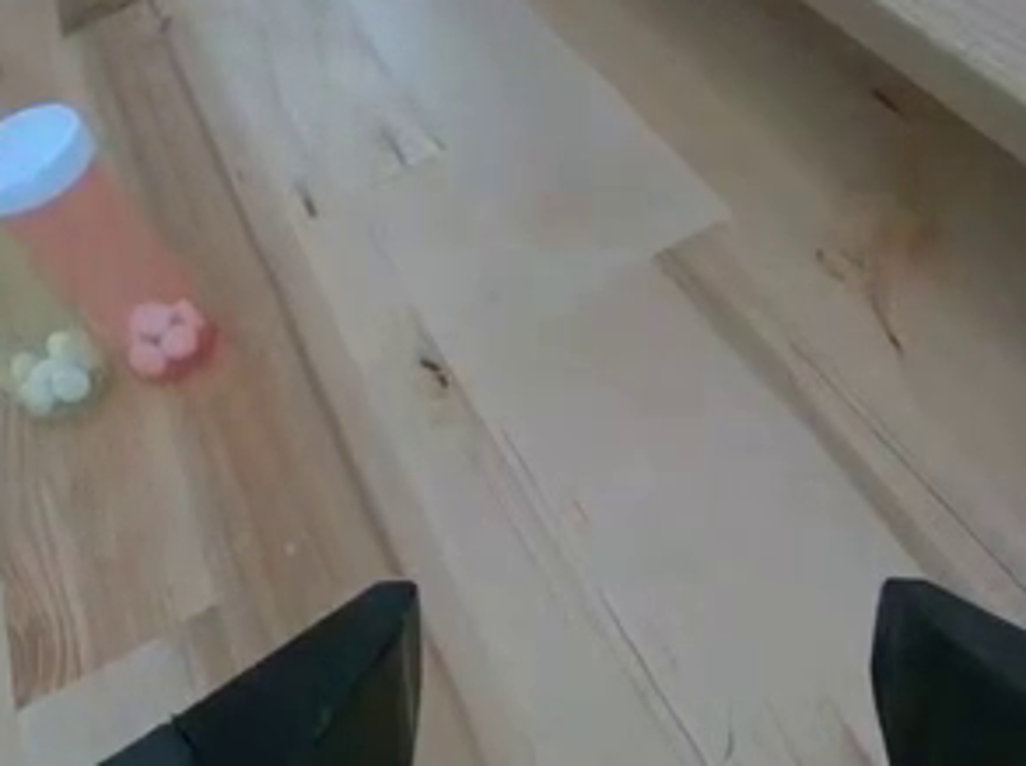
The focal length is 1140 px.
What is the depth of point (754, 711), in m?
0.178
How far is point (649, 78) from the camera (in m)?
0.288
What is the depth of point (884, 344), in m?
0.216
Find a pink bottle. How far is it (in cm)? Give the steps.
Pixel: (40, 187)
Edge pixels: (53, 284), (131, 209)
Apparent span = sqrt((131 - 53)^2 + (284 - 209)^2) = 108 px
Real span ≈ 2.2 cm
Depth = focal length * real span / apparent span = 1140 * 2.2 / 108 = 23.2 cm
